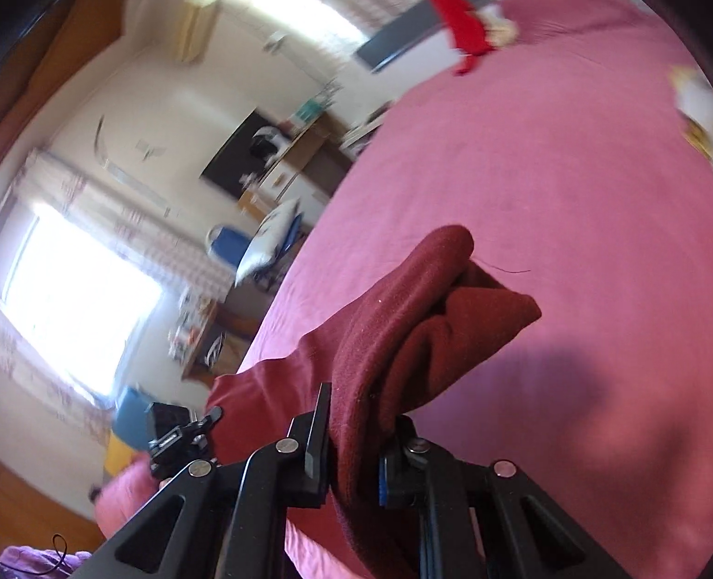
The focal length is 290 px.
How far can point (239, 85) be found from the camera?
6.974 ft

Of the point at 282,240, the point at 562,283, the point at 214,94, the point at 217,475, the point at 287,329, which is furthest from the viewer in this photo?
the point at 214,94

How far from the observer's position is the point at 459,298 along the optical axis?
3.51 inches

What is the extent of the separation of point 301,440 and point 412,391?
0.130ft

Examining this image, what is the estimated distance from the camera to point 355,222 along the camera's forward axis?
2.294 ft

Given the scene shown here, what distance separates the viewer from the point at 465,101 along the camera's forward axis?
63.1cm

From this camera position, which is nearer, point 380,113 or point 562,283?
point 562,283

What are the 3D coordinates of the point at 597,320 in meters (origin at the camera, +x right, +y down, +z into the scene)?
(0.201, 0.020, 0.174)

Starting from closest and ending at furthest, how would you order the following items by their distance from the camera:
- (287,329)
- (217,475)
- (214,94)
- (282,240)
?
1. (217,475)
2. (287,329)
3. (282,240)
4. (214,94)

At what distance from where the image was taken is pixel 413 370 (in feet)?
0.283

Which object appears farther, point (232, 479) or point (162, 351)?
point (162, 351)

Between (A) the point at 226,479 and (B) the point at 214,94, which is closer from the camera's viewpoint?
(A) the point at 226,479

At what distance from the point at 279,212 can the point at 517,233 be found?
4.901ft

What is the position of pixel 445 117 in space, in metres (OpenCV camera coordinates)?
(0.246, -0.483, 0.662)

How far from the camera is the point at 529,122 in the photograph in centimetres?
36.8

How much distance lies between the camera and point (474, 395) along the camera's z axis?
0.762ft

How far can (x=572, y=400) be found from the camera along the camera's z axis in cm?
15.9

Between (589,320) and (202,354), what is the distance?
6.191 ft

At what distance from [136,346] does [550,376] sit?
2.369 meters

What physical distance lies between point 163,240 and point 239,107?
1544mm

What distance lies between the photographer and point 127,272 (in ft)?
5.273

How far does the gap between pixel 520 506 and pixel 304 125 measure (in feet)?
8.479

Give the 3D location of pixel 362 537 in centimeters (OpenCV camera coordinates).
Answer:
(0.2, 8.3, 6.9)
